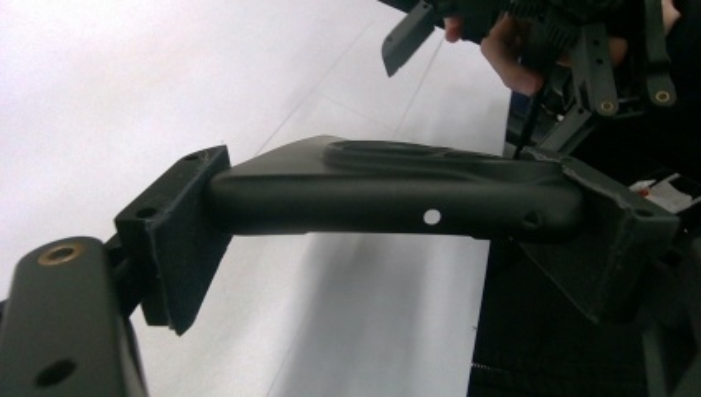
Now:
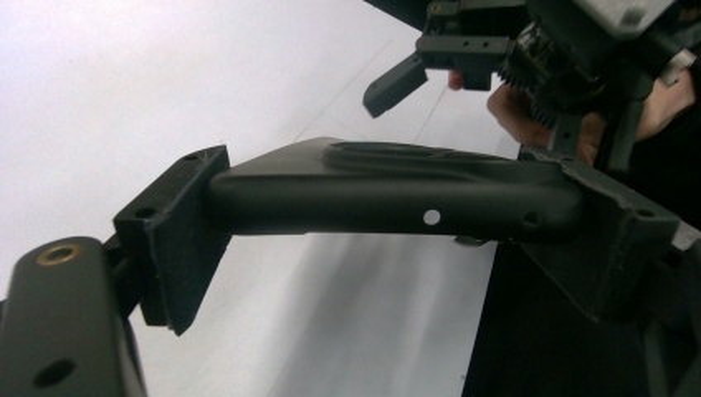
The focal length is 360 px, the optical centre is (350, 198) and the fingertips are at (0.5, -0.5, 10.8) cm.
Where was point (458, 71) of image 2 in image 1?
[458, 18]
